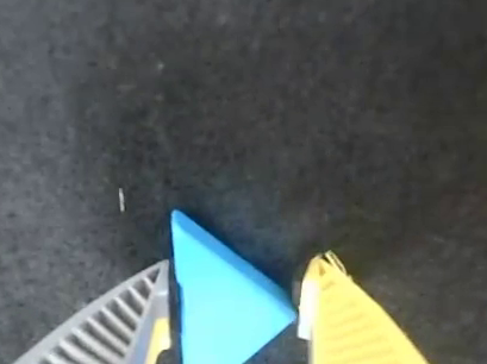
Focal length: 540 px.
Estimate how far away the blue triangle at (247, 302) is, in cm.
11.0
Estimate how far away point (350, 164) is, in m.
0.102
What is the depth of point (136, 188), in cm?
10.3
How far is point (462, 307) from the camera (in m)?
0.119
